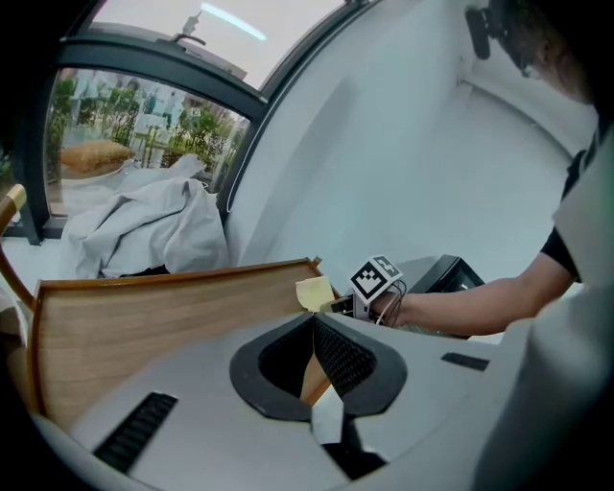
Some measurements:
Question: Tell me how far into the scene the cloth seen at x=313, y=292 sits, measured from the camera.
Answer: In this image, the depth of the cloth seen at x=313, y=292 is roughly 358 millimeters.

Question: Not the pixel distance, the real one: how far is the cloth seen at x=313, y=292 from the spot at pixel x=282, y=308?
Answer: From the cloth seen at x=313, y=292 to the spot at pixel x=282, y=308 it is 91 millimeters.

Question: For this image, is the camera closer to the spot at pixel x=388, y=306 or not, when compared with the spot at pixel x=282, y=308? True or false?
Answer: True.

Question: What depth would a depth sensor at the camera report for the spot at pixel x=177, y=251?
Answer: Measured from the camera, the spot at pixel x=177, y=251 is 308 millimeters away.

